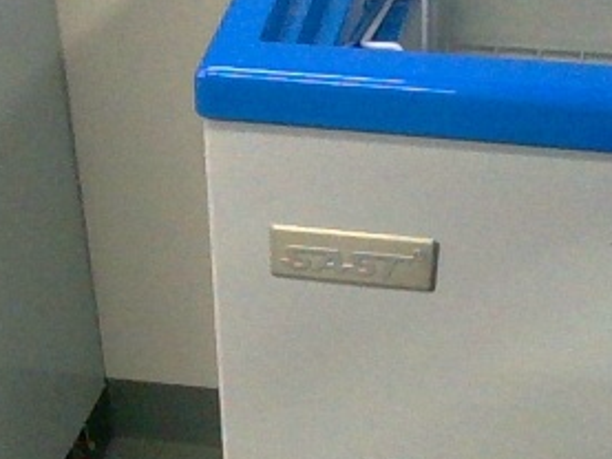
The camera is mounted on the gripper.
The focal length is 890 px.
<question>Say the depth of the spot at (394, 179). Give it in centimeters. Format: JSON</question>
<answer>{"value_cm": 35.7}</answer>
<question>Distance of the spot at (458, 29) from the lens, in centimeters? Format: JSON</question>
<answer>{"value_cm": 85.4}</answer>
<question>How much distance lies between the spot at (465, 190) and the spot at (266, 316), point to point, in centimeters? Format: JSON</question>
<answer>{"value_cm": 10.9}</answer>
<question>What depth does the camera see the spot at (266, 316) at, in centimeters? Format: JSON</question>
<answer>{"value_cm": 40.0}</answer>
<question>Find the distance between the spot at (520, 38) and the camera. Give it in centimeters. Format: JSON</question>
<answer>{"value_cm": 85.0}</answer>
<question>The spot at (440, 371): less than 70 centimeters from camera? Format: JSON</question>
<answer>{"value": true}</answer>
